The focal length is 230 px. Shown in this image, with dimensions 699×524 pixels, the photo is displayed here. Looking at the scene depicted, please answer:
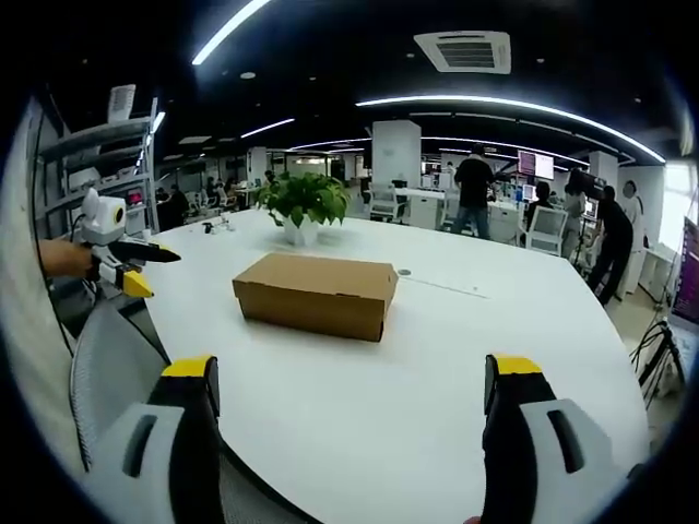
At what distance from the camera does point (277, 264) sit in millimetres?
487

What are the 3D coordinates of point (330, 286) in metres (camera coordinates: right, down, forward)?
(-0.034, 0.049, 0.394)

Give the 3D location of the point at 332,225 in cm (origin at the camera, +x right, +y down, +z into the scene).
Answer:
(-9.5, -17.6, 123.0)

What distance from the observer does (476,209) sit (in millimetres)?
2524

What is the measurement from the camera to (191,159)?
4.926 metres

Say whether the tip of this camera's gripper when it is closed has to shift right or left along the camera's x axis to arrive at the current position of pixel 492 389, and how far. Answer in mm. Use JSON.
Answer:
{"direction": "right", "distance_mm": 48}

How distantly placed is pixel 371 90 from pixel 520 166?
8.934ft

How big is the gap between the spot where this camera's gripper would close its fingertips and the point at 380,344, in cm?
27.3

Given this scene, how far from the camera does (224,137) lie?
500.2cm

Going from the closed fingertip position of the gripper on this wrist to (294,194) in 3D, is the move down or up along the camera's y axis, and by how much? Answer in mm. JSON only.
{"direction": "up", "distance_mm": 284}

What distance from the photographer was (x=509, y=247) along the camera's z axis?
89.6cm

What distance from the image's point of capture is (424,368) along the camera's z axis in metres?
0.320

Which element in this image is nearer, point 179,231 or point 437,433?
point 437,433

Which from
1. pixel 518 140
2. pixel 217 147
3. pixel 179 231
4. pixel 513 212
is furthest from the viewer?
pixel 217 147

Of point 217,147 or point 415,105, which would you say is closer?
point 415,105

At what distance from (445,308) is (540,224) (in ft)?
7.473

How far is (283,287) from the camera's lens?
0.390 metres

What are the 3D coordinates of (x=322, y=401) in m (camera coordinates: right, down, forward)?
(-0.037, 0.194, 0.268)

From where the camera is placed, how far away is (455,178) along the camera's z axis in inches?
102.02

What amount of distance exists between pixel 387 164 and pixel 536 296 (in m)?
5.623

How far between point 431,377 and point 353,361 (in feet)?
0.417

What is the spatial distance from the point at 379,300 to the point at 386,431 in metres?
0.199

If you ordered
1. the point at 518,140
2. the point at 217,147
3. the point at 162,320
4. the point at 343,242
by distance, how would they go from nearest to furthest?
1. the point at 162,320
2. the point at 343,242
3. the point at 518,140
4. the point at 217,147

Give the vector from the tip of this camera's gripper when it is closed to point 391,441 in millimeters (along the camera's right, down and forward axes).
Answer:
(38, 162, 78)

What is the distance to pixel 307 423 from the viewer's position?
0.761 ft

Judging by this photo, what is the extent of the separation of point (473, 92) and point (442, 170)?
8.750 feet

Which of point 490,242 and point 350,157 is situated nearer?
point 490,242
